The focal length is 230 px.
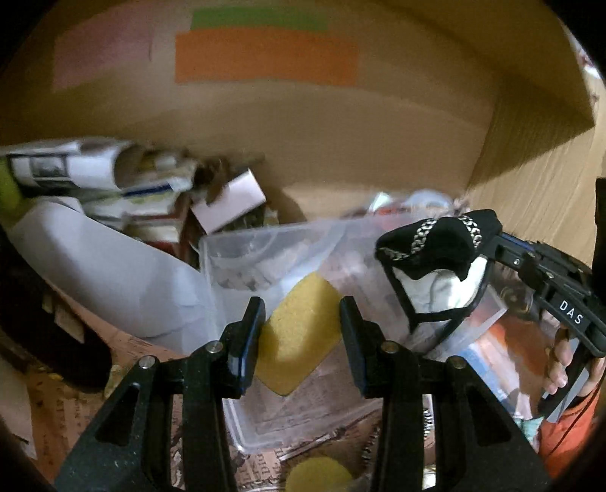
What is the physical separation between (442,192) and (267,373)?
1.487 ft

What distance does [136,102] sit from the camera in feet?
0.557

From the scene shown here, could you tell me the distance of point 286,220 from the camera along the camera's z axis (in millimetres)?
347

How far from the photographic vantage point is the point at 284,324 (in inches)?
3.82

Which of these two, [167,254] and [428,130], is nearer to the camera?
[167,254]

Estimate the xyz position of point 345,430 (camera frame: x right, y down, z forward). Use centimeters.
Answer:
(3.5, 15.2, 14.3)

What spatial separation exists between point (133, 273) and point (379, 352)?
0.598 feet

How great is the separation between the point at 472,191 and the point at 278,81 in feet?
1.400

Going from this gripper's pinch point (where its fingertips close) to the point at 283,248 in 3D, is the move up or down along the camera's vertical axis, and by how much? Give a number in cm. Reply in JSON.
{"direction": "up", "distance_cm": 3.1}

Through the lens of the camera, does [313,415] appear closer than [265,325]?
No

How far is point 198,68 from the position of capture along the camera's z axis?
17.2 centimetres

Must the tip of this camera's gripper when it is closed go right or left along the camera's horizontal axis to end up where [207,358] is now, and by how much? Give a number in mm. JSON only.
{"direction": "left", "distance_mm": 33}

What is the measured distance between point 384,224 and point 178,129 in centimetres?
25.8

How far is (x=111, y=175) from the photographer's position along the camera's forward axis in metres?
0.112

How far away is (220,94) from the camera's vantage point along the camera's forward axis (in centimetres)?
20.2

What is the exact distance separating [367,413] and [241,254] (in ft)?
0.625

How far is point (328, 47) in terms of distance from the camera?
190mm

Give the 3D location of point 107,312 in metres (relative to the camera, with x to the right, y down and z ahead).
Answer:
(-0.156, 0.055, 0.132)

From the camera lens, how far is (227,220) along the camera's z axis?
0.226 metres

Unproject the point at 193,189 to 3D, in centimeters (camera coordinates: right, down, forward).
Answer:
(-10.7, -5.4, 20.7)

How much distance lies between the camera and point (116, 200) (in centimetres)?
13.5

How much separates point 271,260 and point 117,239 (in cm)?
15.6

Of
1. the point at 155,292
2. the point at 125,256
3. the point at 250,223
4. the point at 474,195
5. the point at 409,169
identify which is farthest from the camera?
the point at 474,195

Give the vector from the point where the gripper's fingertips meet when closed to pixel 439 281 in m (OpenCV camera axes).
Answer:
(0.102, -0.007, 0.020)

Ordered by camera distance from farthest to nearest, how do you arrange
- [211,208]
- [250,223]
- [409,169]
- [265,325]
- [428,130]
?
[409,169], [428,130], [250,223], [211,208], [265,325]

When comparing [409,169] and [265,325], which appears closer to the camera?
[265,325]

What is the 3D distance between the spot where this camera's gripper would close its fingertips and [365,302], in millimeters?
137
